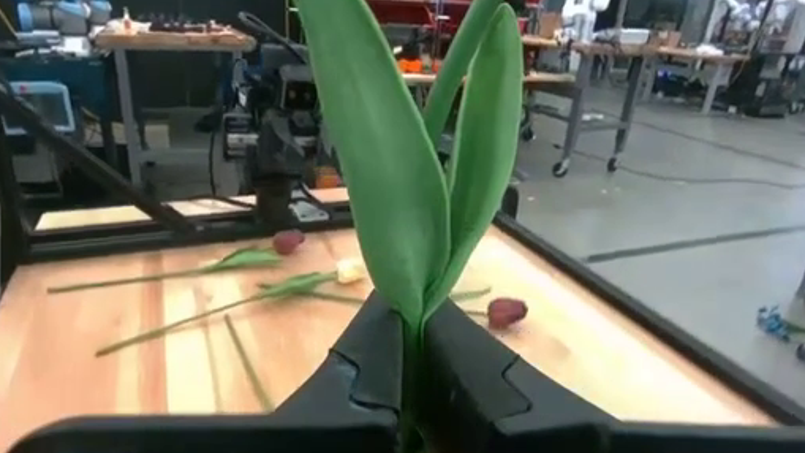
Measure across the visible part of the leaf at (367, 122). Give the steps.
Actual span: about 1.6 cm
Edge pixels: (330, 134), (416, 108)
Apparent span = sqrt((416 - 330)^2 + (134 - 108)^2) = 90 px
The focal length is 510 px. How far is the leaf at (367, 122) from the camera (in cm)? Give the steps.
Depth = focal length * actual span / apparent span = 510 * 1.6 / 90 = 9.1 cm
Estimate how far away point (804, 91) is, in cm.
534.2
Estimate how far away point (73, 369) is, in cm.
50.8
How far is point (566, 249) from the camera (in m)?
2.814
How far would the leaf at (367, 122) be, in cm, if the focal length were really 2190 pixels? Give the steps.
Depth = focal length * actual span / apparent span = 2190 * 1.6 / 90 = 38.9 cm
